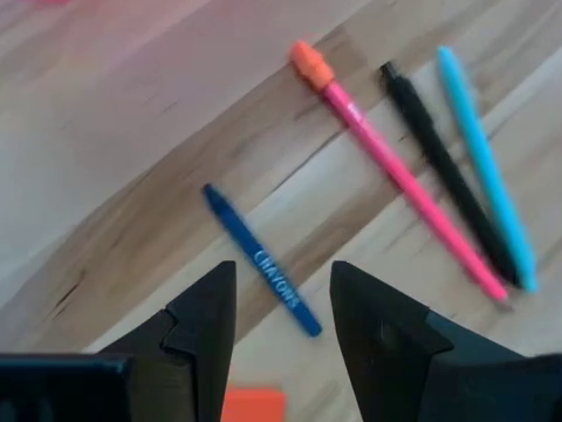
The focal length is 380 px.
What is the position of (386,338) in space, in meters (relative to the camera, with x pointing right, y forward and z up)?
(0.020, 0.075, -0.025)

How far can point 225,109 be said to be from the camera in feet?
0.581

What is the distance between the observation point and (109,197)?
0.162 meters

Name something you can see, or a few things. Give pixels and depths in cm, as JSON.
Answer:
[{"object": "light-blue pen", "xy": [485, 164], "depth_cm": 21.6}, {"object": "pink pen", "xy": [399, 164], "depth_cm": 19.9}, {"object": "blue crayon", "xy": [260, 259], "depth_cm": 17.9}, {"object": "black pen", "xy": [449, 164], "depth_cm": 20.8}]

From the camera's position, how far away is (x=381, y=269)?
0.201 meters

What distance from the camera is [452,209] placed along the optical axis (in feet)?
0.702

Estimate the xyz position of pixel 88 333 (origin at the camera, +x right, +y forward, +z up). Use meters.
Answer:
(-0.084, 0.159, -0.053)

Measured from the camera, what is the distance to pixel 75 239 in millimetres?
158

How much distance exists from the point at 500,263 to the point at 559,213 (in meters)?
0.053

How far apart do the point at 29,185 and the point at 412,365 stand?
15.9 cm

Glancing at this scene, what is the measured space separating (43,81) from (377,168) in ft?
0.527

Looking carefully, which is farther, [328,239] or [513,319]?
[513,319]

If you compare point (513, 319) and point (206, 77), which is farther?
point (513, 319)

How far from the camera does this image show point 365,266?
198 mm

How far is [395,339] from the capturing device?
0.071 m

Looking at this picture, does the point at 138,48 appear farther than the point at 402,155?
No

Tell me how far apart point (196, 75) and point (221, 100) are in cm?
1.6

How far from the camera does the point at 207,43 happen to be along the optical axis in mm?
175
